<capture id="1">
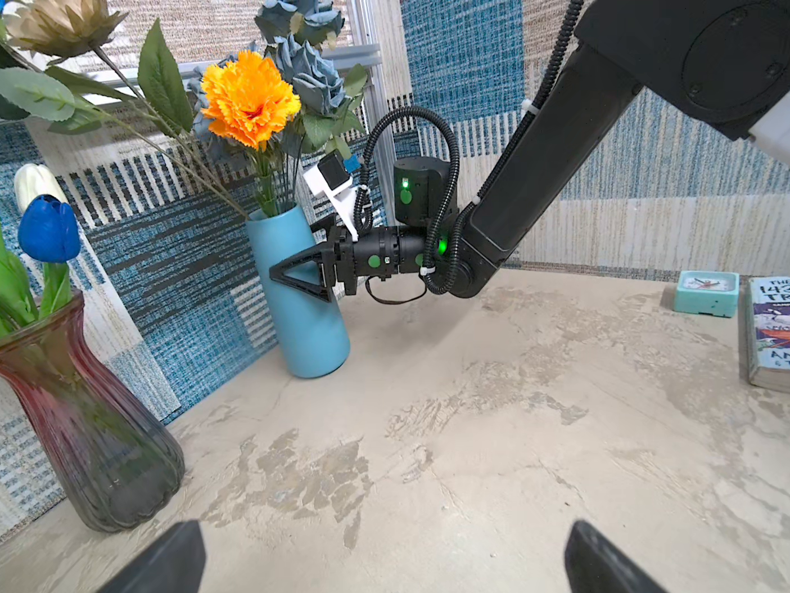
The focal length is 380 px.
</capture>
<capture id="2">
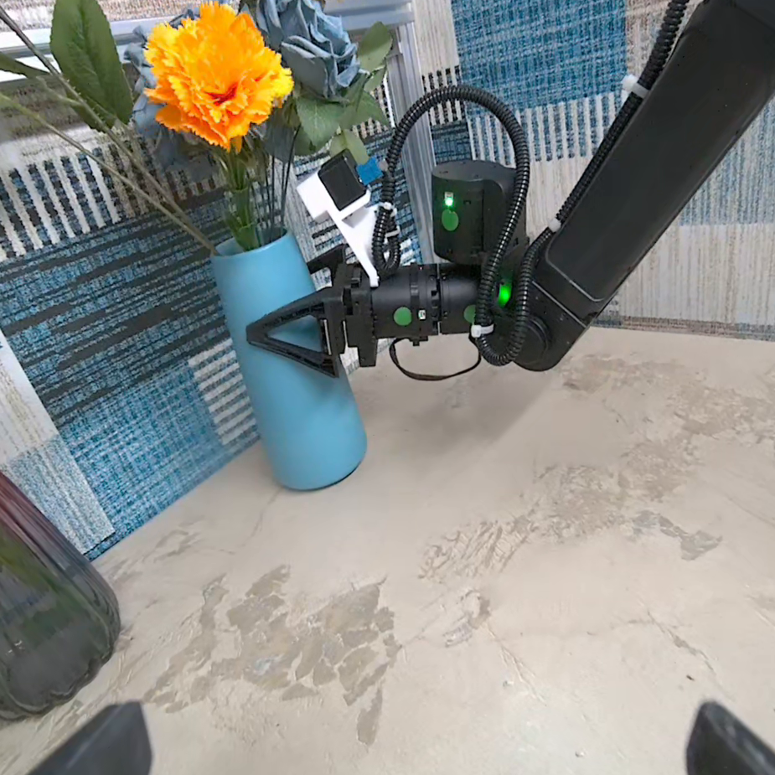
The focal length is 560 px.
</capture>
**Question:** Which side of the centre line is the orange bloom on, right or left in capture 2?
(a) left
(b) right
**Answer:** a

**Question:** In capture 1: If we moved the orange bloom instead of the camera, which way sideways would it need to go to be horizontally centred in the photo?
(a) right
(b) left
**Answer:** a

